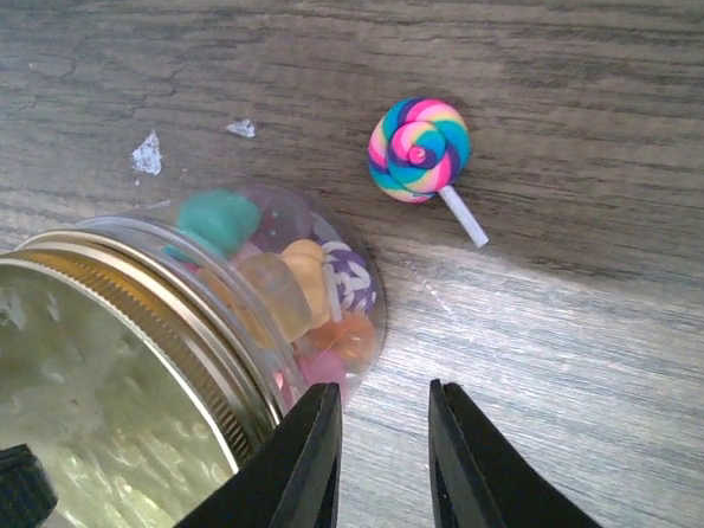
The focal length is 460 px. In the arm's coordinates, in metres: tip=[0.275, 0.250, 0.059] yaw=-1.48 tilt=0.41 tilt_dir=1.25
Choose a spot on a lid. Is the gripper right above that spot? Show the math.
Lid: at (135, 404)
Spot straight below the gripper: (442, 321)
Offset right in the image ≈ -0.034 m
Offset up in the image ≈ 0.011 m (measured in the arm's xy plane; from this camera angle, the point appears below the landing spot)
Image right, in the arm's axes = (cos(yaw), sin(yaw)) = (cos(-1.48), sin(-1.48)) = (0.091, -0.996)
Image up, in the arm's axes = (-sin(yaw), cos(yaw)) = (0.996, 0.091)
Move = offset right × image right + offset up × image up = -0.034 × (0.091, -0.996) + 0.011 × (0.996, 0.091) = (0.008, 0.035) m
New position = tip + move = (0.275, 0.250) + (0.008, 0.035) = (0.283, 0.285) m
Length of the move = √(0.008² + 0.035²) = 0.036 m
Lined up (within 0.02 m)? 0.036 ≥ 0.02, so no
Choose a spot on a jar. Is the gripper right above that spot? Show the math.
Jar: at (167, 327)
Spot straight below the gripper: (442, 321)
Offset right in the image ≈ -0.028 m
Offset up in the image ≈ 0.026 m
Image right, in the arm's axes = (cos(yaw), sin(yaw)) = (cos(-1.48), sin(-1.48)) = (0.091, -0.996)
Image up, in the arm's axes = (-sin(yaw), cos(yaw)) = (0.996, 0.091)
Move = offset right × image right + offset up × image up = -0.028 × (0.091, -0.996) + 0.026 × (0.996, 0.091) = (0.023, 0.030) m
New position = tip + move = (0.275, 0.250) + (0.023, 0.030) = (0.298, 0.280) m
Length of the move = √(0.023² + 0.030²) = 0.038 m
Lined up (within 0.02 m)? 0.038 ≥ 0.02, so no
